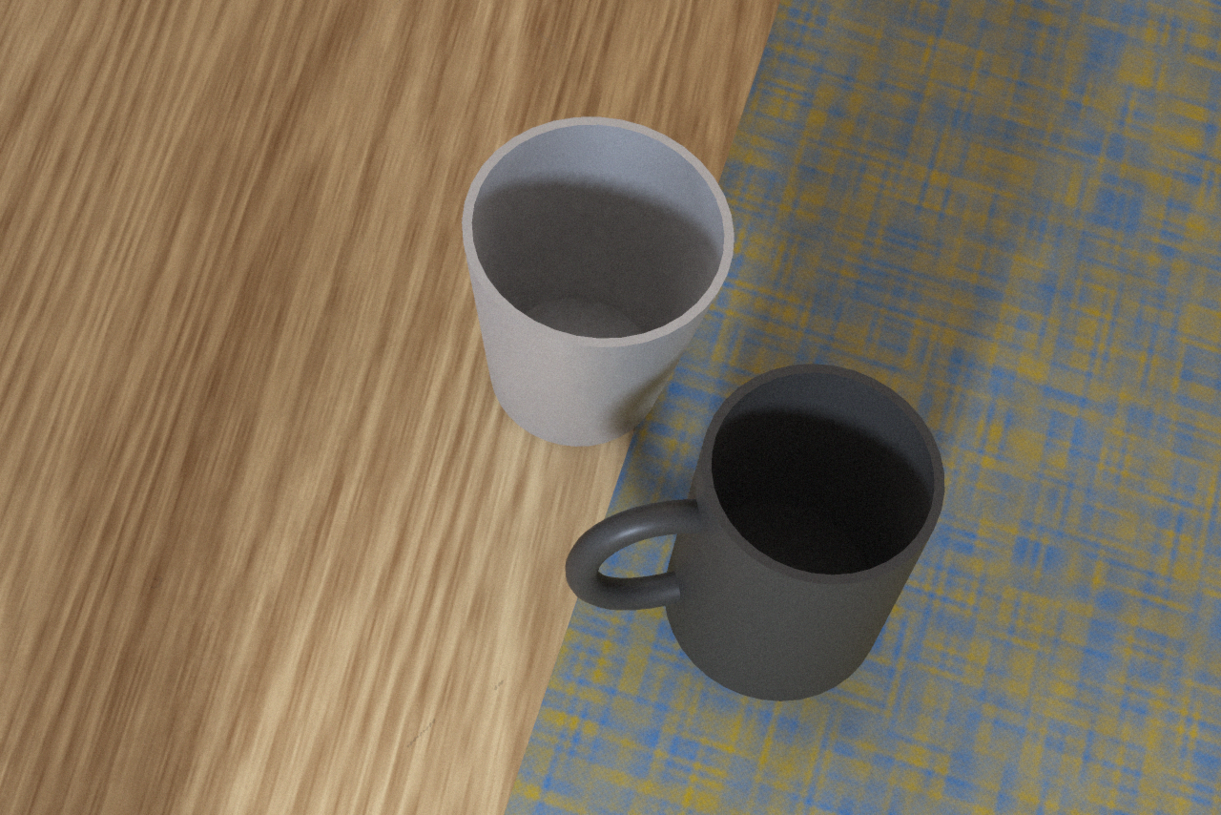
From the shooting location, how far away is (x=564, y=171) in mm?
696

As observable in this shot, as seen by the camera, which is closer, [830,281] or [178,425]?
[178,425]

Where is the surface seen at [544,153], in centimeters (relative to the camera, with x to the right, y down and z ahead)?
(-2.1, -7.9, 68.6)

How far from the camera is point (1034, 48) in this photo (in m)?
0.824

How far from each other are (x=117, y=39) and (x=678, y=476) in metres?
0.259

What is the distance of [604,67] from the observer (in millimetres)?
802

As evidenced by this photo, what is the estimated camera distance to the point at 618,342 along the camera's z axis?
645 mm

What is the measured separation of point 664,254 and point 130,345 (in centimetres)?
17.9

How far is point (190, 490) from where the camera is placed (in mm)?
707

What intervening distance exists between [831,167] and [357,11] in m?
0.181

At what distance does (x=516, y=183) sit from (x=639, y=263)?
5.8 cm

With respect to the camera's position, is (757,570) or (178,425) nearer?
(757,570)

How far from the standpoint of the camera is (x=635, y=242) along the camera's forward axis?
0.719 meters

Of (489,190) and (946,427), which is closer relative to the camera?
(489,190)

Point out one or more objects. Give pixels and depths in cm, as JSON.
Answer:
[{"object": "mug", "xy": [802, 506], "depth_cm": 71.8}]

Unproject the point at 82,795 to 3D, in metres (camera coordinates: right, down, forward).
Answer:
(-0.157, 0.115, 0.656)

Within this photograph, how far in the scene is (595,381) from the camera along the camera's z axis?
67.0 centimetres

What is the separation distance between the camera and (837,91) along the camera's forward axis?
805 mm
